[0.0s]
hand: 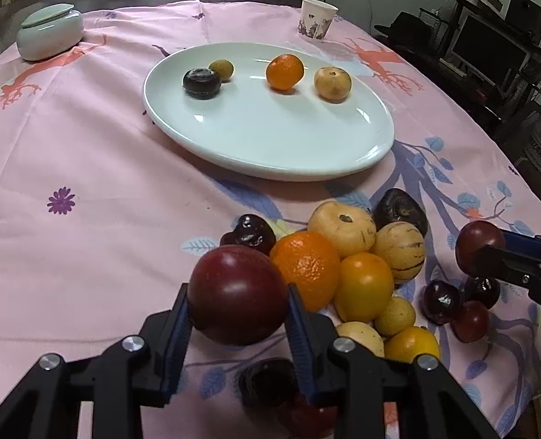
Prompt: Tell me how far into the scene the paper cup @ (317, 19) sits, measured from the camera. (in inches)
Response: 17.2

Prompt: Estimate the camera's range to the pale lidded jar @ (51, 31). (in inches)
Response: 11.7

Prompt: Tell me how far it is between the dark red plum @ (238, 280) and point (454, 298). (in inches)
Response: 6.3

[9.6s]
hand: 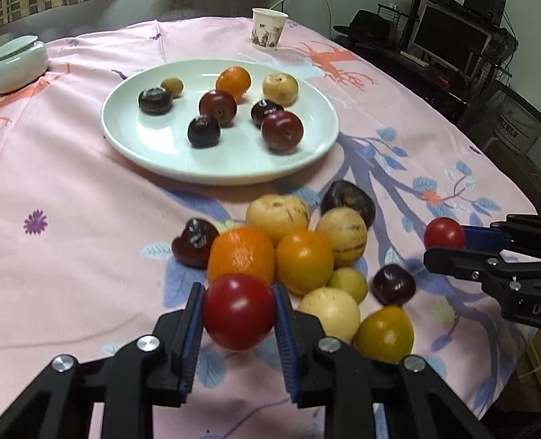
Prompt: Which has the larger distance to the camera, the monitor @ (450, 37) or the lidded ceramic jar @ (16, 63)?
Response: monitor

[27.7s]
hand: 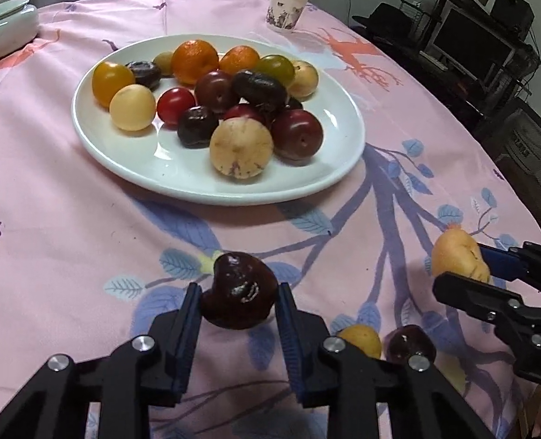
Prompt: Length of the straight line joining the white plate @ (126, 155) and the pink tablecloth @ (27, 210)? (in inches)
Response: 3.3

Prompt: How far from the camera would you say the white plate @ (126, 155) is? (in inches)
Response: 7.2

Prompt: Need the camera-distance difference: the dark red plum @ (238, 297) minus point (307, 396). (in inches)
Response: 1.6

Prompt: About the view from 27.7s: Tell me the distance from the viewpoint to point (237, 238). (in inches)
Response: 7.0

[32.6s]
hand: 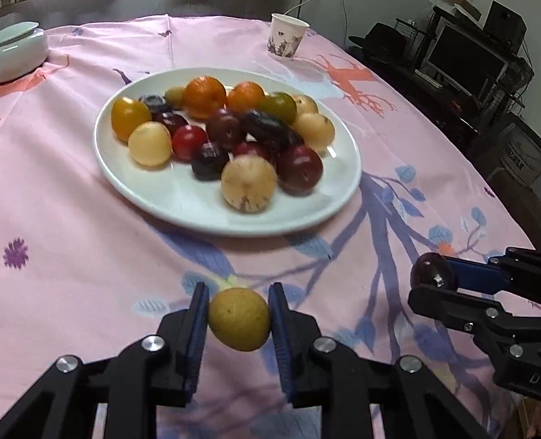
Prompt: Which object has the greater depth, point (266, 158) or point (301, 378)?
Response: point (266, 158)

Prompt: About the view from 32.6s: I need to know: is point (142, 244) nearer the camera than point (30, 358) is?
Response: No.

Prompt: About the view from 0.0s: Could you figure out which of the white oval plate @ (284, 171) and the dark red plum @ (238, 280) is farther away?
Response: white oval plate

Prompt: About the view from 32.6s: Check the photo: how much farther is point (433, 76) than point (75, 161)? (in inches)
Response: 41.8

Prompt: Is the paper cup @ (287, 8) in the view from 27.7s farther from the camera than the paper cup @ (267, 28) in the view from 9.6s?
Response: No.

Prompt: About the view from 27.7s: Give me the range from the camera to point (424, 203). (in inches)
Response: 9.9

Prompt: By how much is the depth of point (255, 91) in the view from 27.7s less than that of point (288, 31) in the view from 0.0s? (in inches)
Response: 11.8

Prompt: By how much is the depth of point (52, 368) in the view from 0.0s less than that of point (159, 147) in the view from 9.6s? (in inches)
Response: 8.0

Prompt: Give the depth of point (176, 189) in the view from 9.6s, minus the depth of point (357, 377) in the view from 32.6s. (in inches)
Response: 6.4

